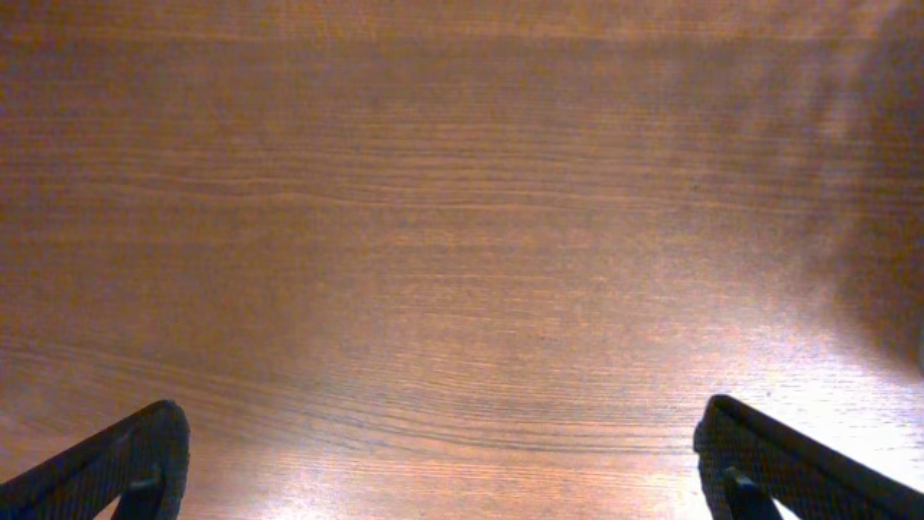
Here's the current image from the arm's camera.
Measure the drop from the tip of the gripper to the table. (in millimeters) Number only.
215
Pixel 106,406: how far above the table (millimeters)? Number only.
0
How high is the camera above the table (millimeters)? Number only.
305
